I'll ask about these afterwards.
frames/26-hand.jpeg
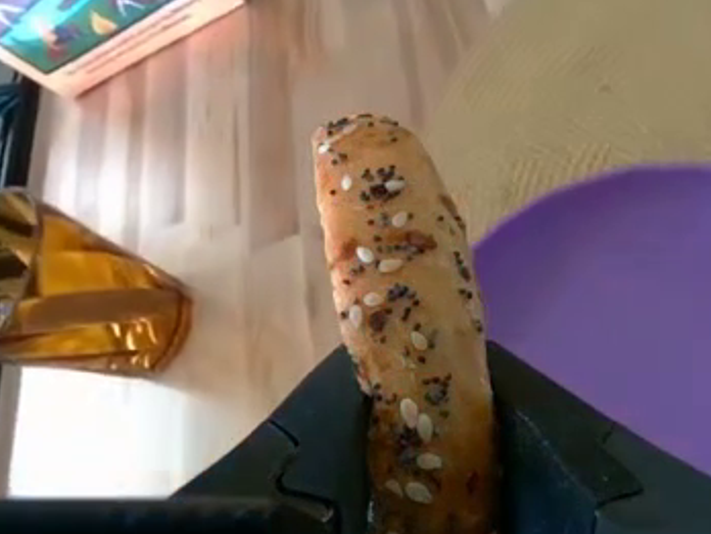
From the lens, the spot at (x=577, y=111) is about 30.3 centimetres away.
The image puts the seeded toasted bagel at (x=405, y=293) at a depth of 8.9 centimetres.
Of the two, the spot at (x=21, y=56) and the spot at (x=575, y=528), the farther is the spot at (x=21, y=56).
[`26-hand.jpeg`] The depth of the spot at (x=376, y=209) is 9.5 centimetres.
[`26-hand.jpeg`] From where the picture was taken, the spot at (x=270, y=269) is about 37.9 centimetres away.
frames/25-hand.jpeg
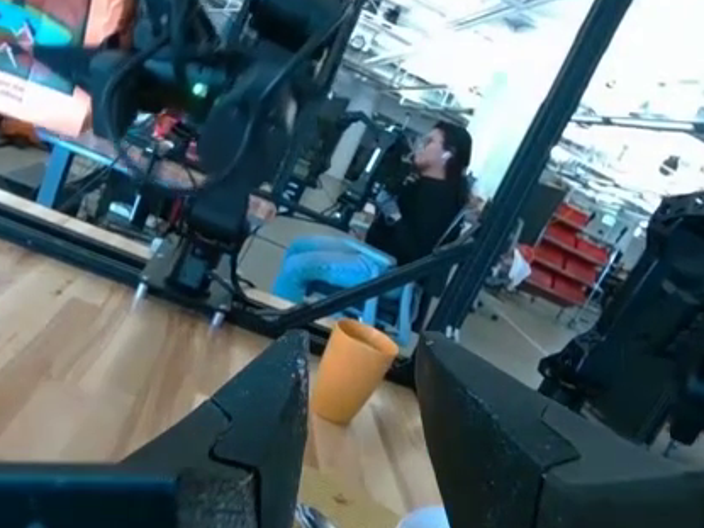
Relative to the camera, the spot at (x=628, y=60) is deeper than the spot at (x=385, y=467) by 433.8 centimetres.
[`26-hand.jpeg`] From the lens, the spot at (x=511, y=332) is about 27.5 centimetres away.
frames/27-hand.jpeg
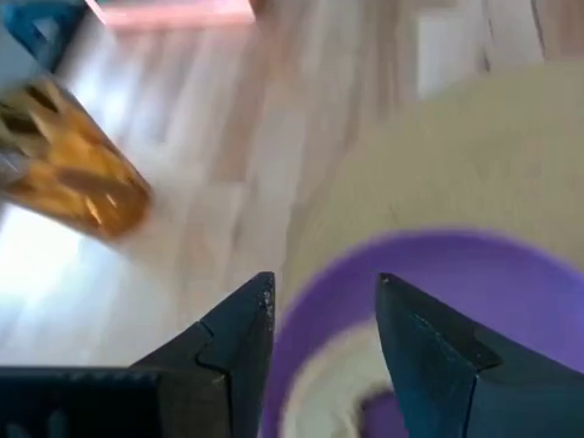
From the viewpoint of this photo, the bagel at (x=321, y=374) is 21.2 centimetres away.
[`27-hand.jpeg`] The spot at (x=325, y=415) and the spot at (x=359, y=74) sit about 26.7 centimetres from each other.
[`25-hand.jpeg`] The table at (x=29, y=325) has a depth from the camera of 52.7 centimetres.
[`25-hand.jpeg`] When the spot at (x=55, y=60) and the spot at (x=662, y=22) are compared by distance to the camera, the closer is the spot at (x=55, y=60).
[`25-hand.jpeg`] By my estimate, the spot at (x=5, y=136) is 416.9 centimetres from the camera.
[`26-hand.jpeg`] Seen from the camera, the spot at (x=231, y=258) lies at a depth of 40.0 centimetres.
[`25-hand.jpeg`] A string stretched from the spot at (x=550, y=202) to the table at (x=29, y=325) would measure 522.1 centimetres.
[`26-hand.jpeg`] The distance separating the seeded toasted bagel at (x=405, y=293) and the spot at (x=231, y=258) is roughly 32.1 centimetres.
